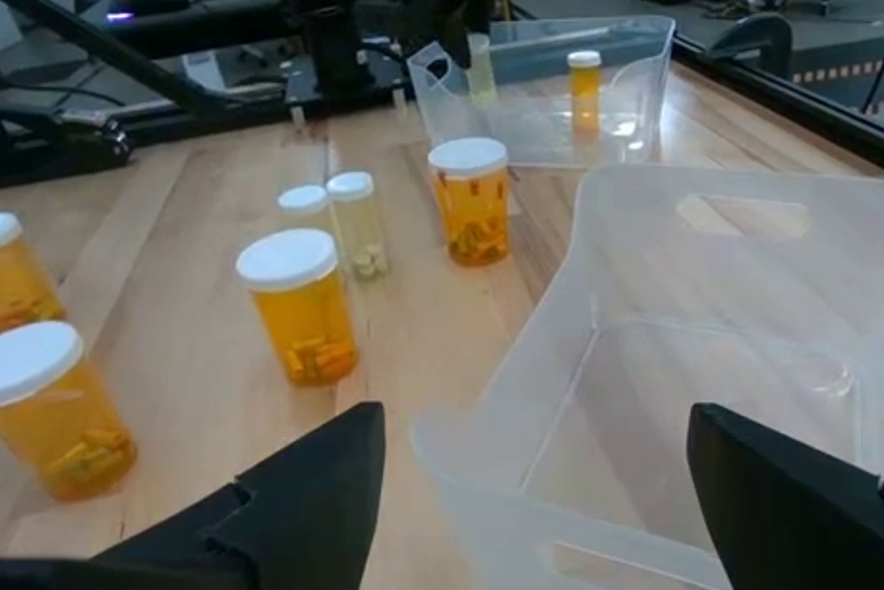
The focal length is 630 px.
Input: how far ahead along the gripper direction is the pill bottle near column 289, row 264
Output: 0.171 m
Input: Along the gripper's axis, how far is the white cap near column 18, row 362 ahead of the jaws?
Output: 0.118 m
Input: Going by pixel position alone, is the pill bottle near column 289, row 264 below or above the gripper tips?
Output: above
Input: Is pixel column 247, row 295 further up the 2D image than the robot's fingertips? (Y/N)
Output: Y
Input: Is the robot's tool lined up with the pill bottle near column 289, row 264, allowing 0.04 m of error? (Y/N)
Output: N
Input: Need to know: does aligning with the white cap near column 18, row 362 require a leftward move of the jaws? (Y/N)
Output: Y
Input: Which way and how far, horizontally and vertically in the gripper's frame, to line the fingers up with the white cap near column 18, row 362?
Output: left: 0.187 m and down: 0.043 m
